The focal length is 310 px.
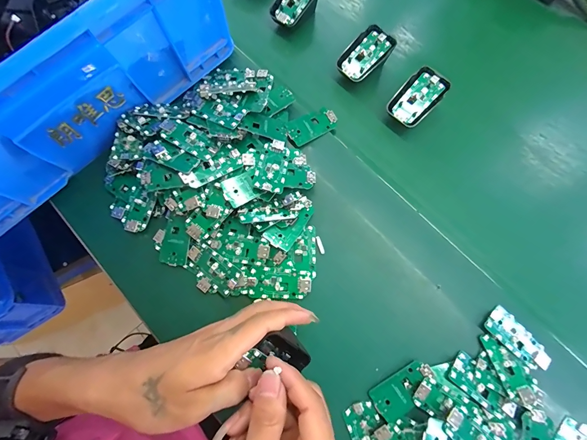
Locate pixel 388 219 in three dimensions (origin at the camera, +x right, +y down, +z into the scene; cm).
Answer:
(11.1, 0.0, 36.8)

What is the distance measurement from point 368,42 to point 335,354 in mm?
371

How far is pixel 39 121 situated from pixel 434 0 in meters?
0.717

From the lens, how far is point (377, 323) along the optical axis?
32.7 centimetres

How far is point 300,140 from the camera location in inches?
14.59

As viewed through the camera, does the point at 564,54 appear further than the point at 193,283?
Yes

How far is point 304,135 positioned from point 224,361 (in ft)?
0.847

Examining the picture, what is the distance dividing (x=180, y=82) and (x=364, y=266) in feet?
1.021

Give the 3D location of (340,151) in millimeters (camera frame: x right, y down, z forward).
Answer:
(57, -84, 383)

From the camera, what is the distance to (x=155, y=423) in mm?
214

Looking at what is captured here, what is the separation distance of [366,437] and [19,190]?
1.439 feet

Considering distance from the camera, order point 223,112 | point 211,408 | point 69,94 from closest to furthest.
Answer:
point 211,408
point 69,94
point 223,112

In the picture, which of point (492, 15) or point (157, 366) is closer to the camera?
point (157, 366)

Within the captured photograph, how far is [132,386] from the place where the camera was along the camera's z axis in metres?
0.220

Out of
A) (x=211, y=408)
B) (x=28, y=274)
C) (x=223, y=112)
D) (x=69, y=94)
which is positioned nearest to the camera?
(x=211, y=408)

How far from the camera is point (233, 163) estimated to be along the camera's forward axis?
0.333 metres

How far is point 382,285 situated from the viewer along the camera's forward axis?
337 millimetres

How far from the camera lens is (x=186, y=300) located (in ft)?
1.104

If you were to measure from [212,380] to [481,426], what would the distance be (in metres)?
0.249

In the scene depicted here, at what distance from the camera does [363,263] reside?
13.54 inches

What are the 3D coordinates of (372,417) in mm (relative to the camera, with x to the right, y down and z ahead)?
(76, 190, 301)

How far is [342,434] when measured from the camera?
11.78 inches
